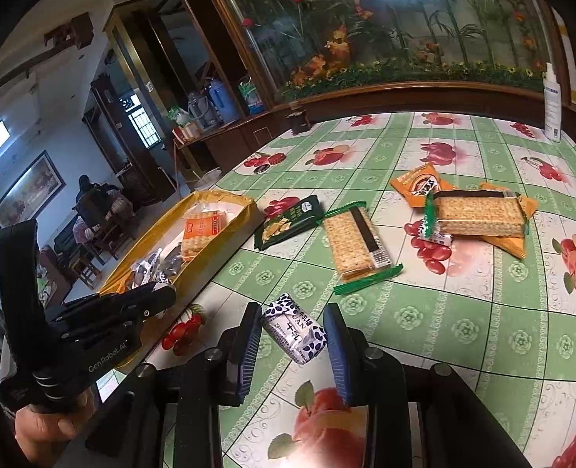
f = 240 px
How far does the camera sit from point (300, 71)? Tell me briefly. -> 116.4 centimetres, roughly.
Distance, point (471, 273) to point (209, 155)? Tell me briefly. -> roughly 228.5 centimetres
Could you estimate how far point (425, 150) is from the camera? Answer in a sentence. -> I'd estimate 32.7 centimetres.
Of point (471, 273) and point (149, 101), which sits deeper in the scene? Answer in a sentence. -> I think point (149, 101).
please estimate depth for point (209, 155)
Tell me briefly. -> Around 210.0 centimetres.
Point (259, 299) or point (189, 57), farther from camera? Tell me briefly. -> Point (189, 57), I'd say.
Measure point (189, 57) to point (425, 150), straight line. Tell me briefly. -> Approximately 251.6 centimetres.
